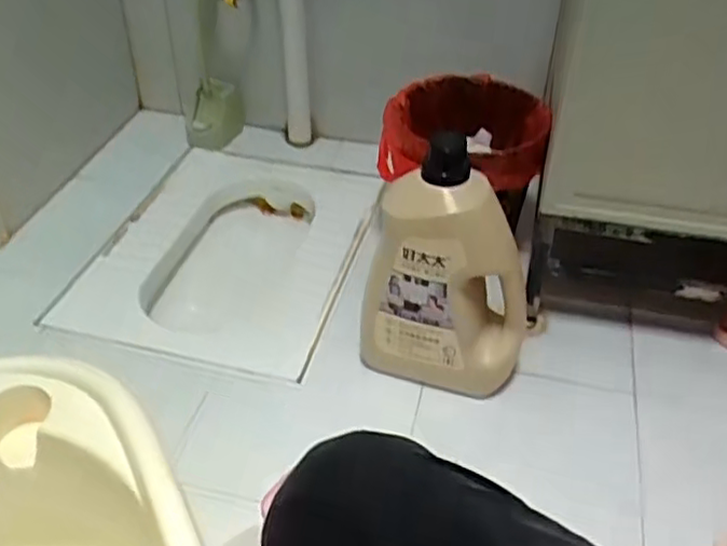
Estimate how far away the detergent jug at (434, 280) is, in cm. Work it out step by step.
Opposite edges: (464, 135), (421, 383)
Physical size ≈ 34.5 cm
Apparent size = √((464 - 421)² + (383 - 135)²) = 252 px
Focal length ≈ 710 px
Depth = focal length × physical size / apparent size = 710 × 34.5 / 252 = 97.2 cm
